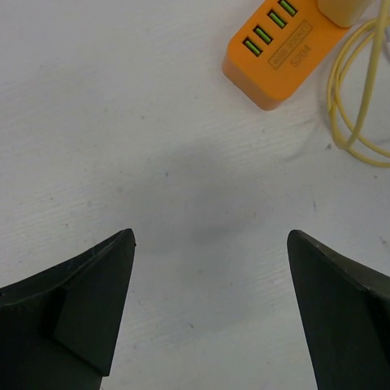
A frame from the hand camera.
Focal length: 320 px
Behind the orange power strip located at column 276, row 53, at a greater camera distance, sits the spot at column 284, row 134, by three centimetres.
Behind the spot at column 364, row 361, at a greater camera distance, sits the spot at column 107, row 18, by fourteen centimetres.
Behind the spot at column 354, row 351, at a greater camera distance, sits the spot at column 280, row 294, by fifteen centimetres.
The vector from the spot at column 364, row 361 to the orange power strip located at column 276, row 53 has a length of seventeen centimetres.
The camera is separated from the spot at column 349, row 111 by twenty-two centimetres.
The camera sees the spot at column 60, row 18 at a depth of twenty-two centimetres.
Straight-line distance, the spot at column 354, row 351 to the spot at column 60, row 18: twenty-five centimetres.
